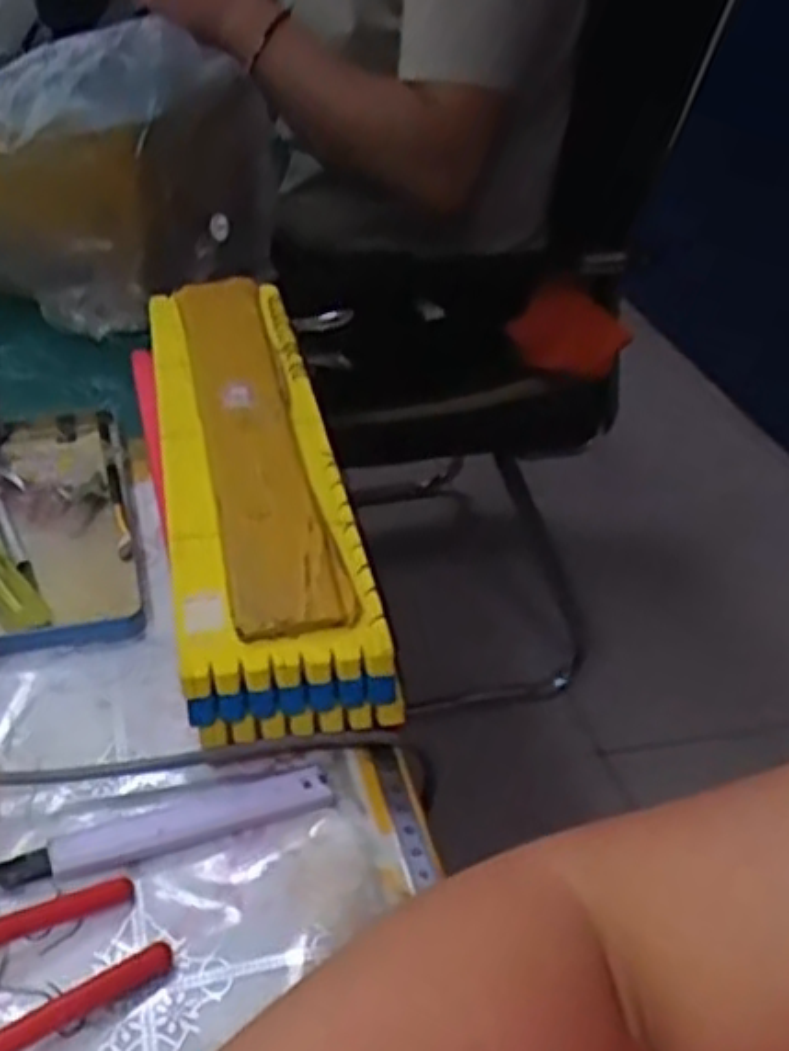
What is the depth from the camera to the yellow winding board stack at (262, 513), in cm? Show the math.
Edges: (234, 278), (300, 736)
Real size parallel to the image plane ≈ 22.7 cm
Apparent size = √((300 - 234)² + (736 - 278)²) = 463 px
Focal length ≈ 1090 px
Distance from the camera = focal length × real size / apparent size = 1090 × 22.7 / 463 = 53.4 cm
